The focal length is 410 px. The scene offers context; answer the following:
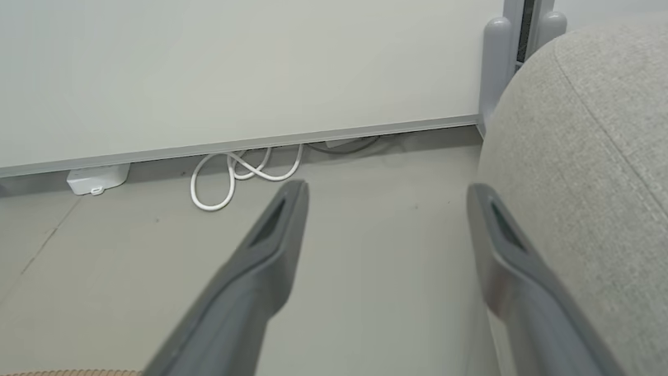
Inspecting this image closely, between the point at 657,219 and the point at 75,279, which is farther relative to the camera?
the point at 75,279

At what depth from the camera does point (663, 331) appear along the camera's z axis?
131 millimetres

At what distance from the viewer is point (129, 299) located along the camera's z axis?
604 mm

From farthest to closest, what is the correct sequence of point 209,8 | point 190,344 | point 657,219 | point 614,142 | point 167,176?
point 167,176
point 209,8
point 614,142
point 657,219
point 190,344

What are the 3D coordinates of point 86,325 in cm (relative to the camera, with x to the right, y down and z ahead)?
(-32.9, 18.4, 58.5)

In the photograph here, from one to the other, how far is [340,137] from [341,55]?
0.148 metres

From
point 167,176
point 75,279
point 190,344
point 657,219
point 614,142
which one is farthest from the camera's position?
point 167,176

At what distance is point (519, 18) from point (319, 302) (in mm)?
486

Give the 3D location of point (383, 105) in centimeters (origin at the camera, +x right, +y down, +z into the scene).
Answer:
(7.9, -13.4, 64.7)

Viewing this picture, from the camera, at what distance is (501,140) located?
0.298 m

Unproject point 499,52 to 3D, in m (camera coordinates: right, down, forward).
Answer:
(0.246, -0.203, 0.568)

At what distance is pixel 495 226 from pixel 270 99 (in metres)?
0.598

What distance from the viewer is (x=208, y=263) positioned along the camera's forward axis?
62.6 centimetres

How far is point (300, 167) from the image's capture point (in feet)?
2.471

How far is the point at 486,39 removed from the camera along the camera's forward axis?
0.559 meters

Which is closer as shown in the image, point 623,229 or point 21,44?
point 623,229

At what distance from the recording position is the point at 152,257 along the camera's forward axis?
0.655 meters

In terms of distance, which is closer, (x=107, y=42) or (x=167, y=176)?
(x=107, y=42)

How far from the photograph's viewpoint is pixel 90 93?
0.656m

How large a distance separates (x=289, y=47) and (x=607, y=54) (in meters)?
0.444

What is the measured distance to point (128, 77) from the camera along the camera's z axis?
0.634 m

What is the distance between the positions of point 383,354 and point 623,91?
0.386 metres

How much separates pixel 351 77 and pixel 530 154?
41.4 cm
